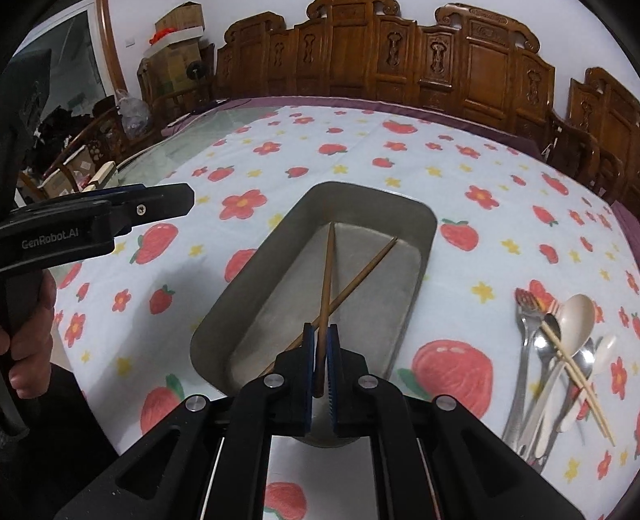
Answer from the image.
Pixel 310,109 and pixel 305,219: which one is nearer to the camera?

Pixel 305,219, I think.

Depth to pixel 201,253, please.

Close to 27.1 centimeters.

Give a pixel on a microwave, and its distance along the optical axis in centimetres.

I'd need a view that shows the microwave, and this one doesn't.

Which would the camera see as farther away: pixel 193,96 or the metal tray @ 419,277?

Probably pixel 193,96.

